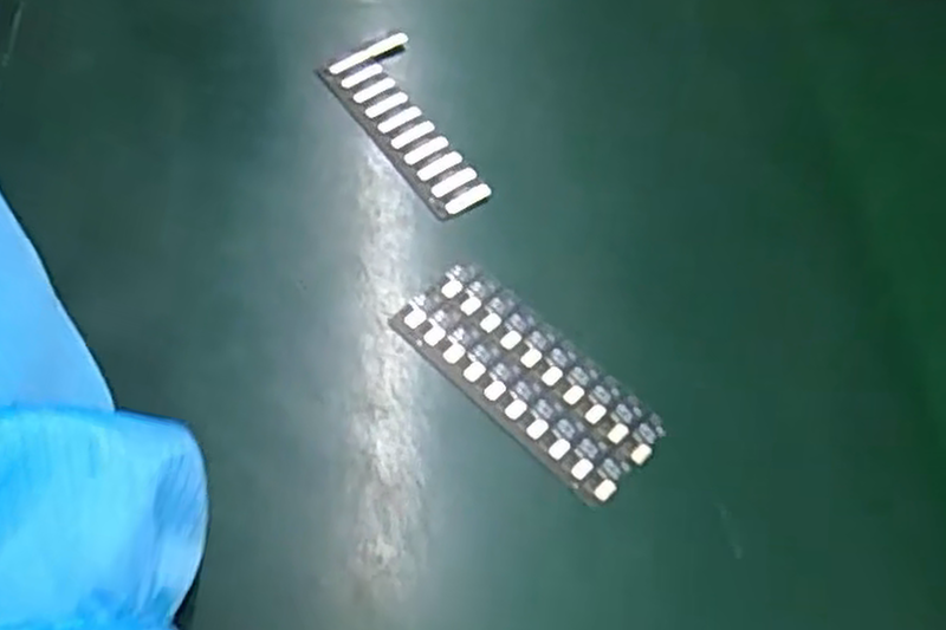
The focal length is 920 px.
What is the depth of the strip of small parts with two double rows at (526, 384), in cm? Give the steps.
Edges: (430, 284), (640, 469)
Actual span ~ 10.0 cm
Span in the image = sqrt((640 - 430)**2 + (469 - 284)**2) = 280 px
Distance = focal length * actual span / span in the image = 920 * 10.0 / 280 = 32.9 cm
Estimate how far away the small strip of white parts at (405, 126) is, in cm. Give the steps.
Edges: (357, 45), (453, 219)
Actual span ~ 8.4 cm
Span in the image = sqrt((453 - 357)**2 + (219 - 45)**2) = 199 px
Distance = focal length * actual span / span in the image = 920 * 8.4 / 199 = 38.8 cm
